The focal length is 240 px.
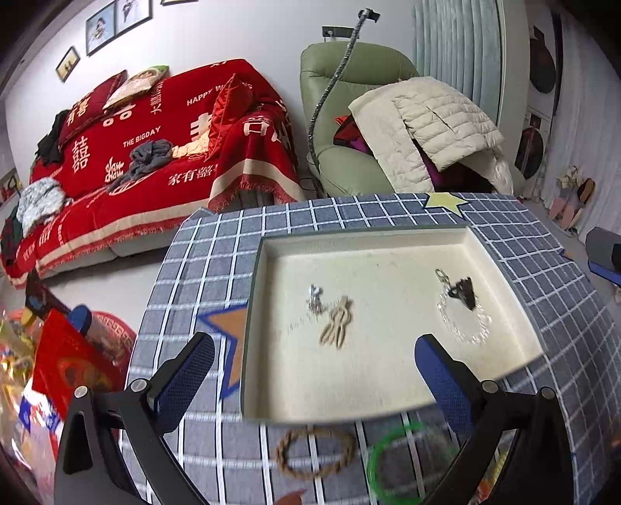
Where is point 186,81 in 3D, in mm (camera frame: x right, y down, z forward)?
(-765, -1113, 974)

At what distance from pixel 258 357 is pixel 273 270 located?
0.115 meters

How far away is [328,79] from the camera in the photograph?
2.975 ft

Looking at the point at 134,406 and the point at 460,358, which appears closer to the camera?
the point at 134,406

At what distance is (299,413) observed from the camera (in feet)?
0.561

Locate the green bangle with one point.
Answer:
(408, 464)

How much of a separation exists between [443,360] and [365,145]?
839mm

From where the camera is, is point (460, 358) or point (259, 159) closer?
point (460, 358)

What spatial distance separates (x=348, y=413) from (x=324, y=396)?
0.026 m

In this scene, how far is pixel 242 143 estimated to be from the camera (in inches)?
28.64

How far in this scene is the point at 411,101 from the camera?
0.562 meters

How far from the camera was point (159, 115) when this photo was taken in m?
1.030

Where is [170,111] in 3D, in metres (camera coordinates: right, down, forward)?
(-0.864, -0.937, 1.036)

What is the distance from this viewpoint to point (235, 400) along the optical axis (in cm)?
18.0

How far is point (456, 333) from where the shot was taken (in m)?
0.209

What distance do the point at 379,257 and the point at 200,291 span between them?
22.7 cm

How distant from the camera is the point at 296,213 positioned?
380mm

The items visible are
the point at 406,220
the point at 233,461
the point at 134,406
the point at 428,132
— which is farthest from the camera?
the point at 428,132
